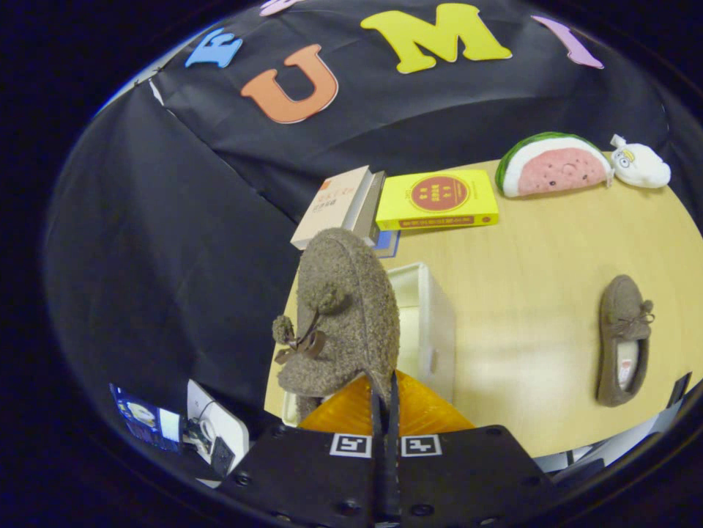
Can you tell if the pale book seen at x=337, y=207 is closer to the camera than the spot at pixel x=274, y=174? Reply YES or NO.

YES

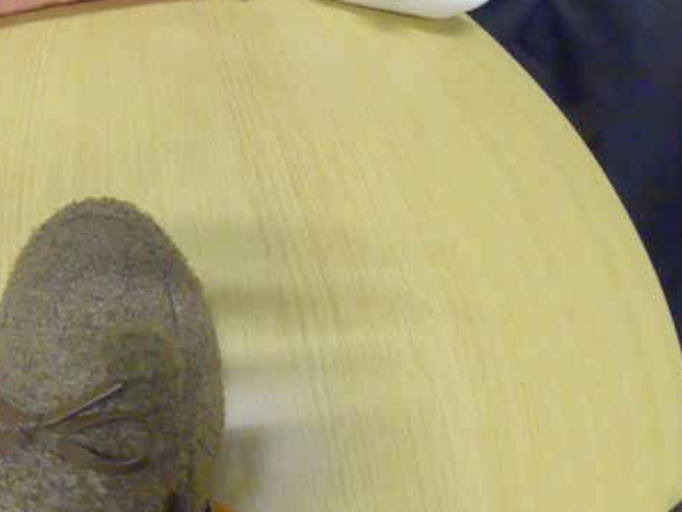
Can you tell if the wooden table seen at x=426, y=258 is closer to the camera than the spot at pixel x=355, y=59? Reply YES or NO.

YES

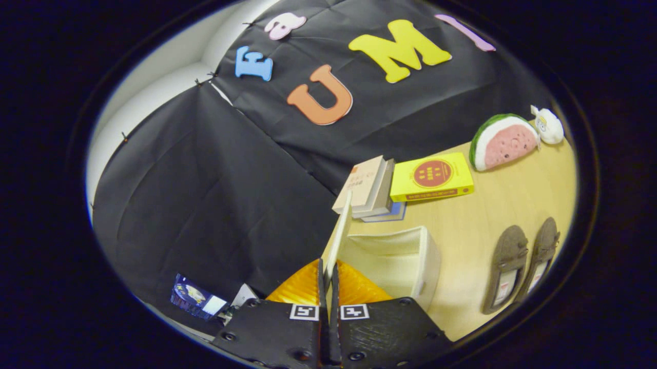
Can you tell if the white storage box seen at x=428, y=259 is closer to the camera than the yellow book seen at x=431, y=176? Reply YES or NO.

YES

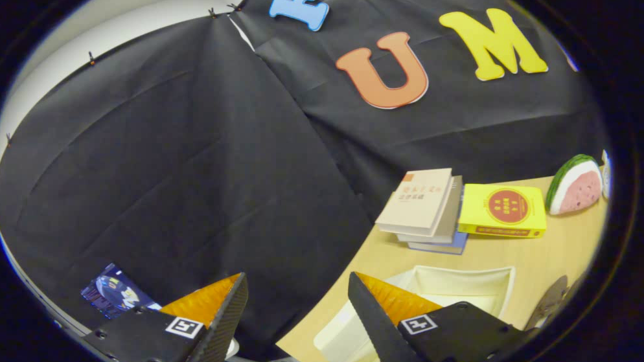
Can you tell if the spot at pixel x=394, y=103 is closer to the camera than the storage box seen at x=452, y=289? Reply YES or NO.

NO

